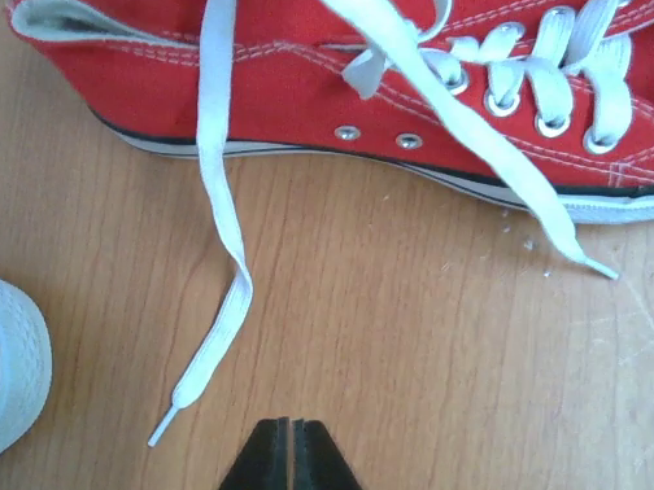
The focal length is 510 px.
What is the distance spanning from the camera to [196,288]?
0.660 ft

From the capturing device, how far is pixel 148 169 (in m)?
0.21

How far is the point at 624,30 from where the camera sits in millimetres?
161

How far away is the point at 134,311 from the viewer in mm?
201

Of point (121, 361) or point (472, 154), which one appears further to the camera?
point (121, 361)

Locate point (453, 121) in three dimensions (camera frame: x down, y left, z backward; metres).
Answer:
(-0.034, -0.034, -0.143)

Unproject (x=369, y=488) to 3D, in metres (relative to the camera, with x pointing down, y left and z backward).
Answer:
(0.092, -0.016, -0.190)

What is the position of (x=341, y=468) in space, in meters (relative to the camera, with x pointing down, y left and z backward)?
(0.032, -0.002, -0.070)

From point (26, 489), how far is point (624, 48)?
0.27 meters

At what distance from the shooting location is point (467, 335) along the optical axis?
195 millimetres

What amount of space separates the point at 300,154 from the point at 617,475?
0.17 metres

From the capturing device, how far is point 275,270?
0.20 m

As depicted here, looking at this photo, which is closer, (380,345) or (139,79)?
(139,79)

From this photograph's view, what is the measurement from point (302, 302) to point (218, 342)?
0.04 m

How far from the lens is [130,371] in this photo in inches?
7.80

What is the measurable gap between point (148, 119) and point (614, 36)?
0.15 meters

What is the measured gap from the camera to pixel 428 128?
6.11 inches

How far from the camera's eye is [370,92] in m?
0.14

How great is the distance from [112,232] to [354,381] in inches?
4.56

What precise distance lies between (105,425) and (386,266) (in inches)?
5.11

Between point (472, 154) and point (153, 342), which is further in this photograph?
point (153, 342)
